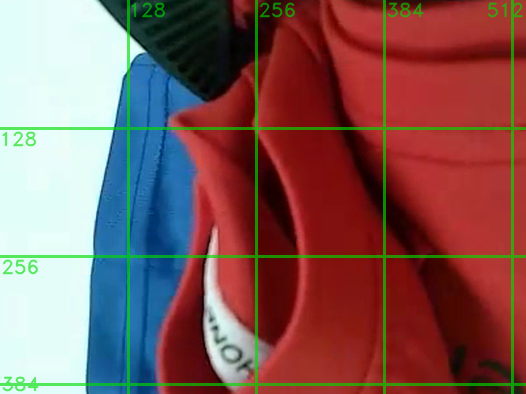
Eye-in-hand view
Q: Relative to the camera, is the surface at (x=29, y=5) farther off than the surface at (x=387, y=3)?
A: yes
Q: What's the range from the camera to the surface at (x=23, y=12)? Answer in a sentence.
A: That's 324 millimetres.
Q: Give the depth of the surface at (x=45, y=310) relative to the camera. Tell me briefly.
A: Close to 321 millimetres.
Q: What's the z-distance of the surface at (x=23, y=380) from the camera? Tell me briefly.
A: 326 millimetres.
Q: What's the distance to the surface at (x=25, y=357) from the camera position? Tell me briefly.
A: Depth: 326 millimetres.
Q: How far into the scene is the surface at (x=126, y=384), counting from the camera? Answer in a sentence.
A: The depth is 236 millimetres.
